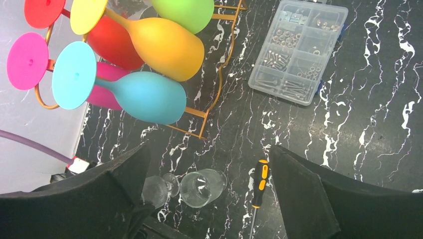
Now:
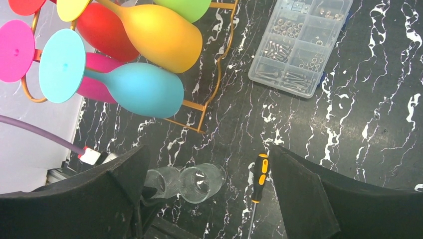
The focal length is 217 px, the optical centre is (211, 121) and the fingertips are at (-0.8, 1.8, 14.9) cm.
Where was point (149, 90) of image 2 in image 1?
[153, 97]
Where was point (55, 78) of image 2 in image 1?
[67, 86]
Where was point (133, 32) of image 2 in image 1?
[139, 43]
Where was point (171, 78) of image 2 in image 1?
[174, 86]
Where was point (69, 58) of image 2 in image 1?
[81, 68]
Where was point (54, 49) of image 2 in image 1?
[67, 60]
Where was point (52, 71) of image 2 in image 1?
[64, 80]
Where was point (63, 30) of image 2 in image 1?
[76, 42]
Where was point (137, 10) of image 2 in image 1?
[144, 23]
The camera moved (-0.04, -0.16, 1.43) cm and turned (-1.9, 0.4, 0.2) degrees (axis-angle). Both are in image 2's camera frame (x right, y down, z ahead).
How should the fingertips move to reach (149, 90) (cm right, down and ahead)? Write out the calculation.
Match in image 1: (153, 97)
Lens distortion: small
Corrected for the turn = (153, 97) rotated by (1.9, -0.4, -0.2) degrees = (151, 90)
Parallax in x = 151 − 149 = 2 px, too small to triangulate
Depth by eye ≈ 29.1 cm
Right of the camera = (x − centre x) × depth ÷ focal length = (149 − 211) × 29.1 ÷ 217 = -8.3 cm
Down from the camera = (y − centre y) × depth ÷ focal length = (90 − 121) × 29.1 ÷ 217 = -4.2 cm
From the fingertips = (right, down, depth) − fingertips = (-8.3, -4.2, 29.1) − (-0.8, 1.8, 14.9) = (-7.5, -6.0, 14.2) cm
Between the fingers? no
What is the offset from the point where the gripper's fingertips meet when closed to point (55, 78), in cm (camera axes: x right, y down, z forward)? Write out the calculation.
Match in image 1: (67, 86)
Lens distortion: small
Corrected for the turn = (67, 86) rotated by (1.9, -0.4, -0.2) degrees = (64, 79)
Parallax in x = 64 − 55 = 9 px, too small to triangulate
Depth by eye ≈ 22.2 cm
Right of the camera ≈ -16.3 cm
Down from the camera ≈ -4.5 cm
From the fingertips = (right, down, depth) − fingertips = (-16.3, -4.5, 22.2) − (-0.8, 1.8, 14.9) = (-15.5, -6.3, 7.3) cm
Between the fingers? no
